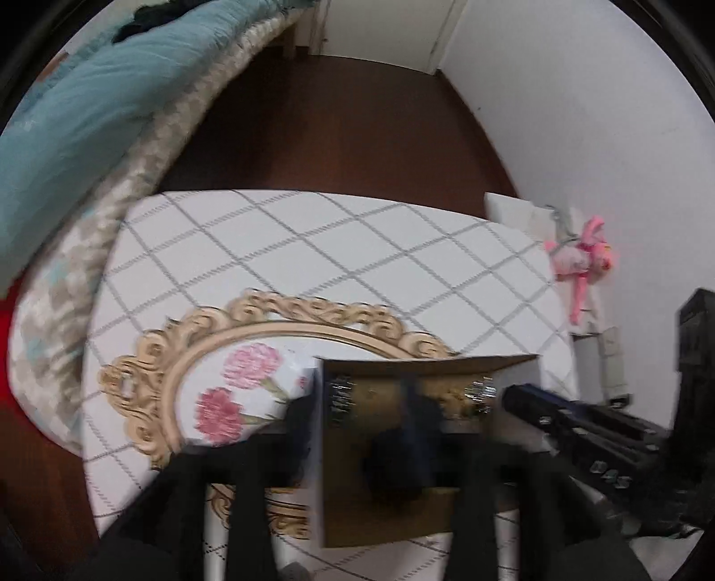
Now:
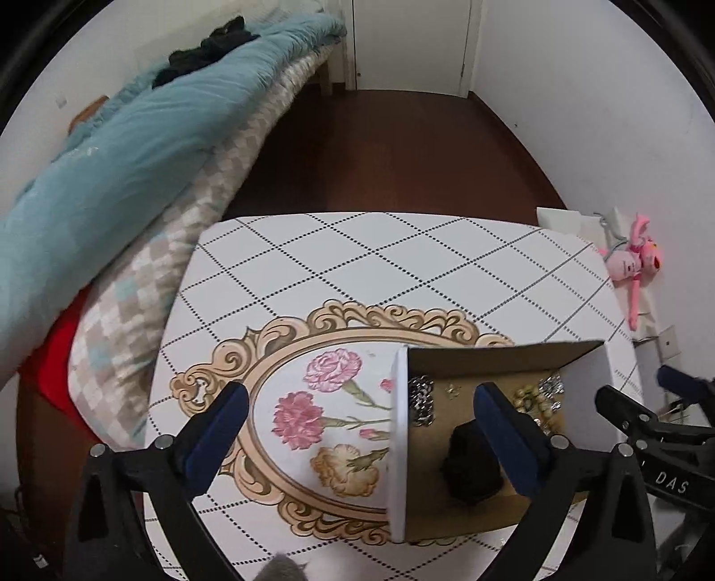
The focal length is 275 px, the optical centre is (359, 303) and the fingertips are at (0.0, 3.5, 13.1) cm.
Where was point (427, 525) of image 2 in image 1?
[347, 530]
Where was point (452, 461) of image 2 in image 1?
[370, 467]
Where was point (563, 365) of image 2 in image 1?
[496, 369]
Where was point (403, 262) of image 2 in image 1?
[331, 250]
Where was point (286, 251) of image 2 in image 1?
[210, 233]
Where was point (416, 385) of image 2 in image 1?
[334, 387]
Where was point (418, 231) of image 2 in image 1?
[351, 216]
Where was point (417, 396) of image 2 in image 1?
[335, 398]
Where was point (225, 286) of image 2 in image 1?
[147, 270]
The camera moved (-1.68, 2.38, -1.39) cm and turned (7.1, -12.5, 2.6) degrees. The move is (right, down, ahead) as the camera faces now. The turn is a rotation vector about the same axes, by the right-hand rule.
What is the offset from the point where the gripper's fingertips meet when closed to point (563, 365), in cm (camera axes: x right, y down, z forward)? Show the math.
Same point in image 1: (496, 369)
Lens distortion: too large to triangulate
Depth ≈ 20.3 cm
Right of the camera ≈ 19.4 cm
Down from the camera ≈ 5.9 cm
Offset = (right, down, depth) − fingertips = (19.4, 5.9, 20.3) − (0.0, 3.5, 13.1) = (19.4, 2.4, 7.2) cm
Between the fingers? no
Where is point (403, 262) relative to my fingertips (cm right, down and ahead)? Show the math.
Same point in image 1: (331, 250)
Lens distortion: small
With the camera's turn undone = (331, 250) rotated by (-7.1, 12.5, -2.6) degrees = (390, 285)
Parallax in y = 285 − 262 = 23 px
Pixels from centre = 285 − 303 = -18 px
Depth = (focal length × move down − pixels from centre × move ahead) / parallax = (275 × 2.38 − (-18) × (-1.39)) / 23 = (654.5 − 25.02) / 23 = 629.48 / 23 = 27.4 cm
Right of the camera ≈ 4.5 cm
Down from the camera ≈ -4.2 cm
Offset = (right, down, depth) − fingertips = (4.5, -4.2, 27.4) − (0.0, 3.5, 13.1) = (4.5, -7.7, 14.3) cm
Between the fingers? no
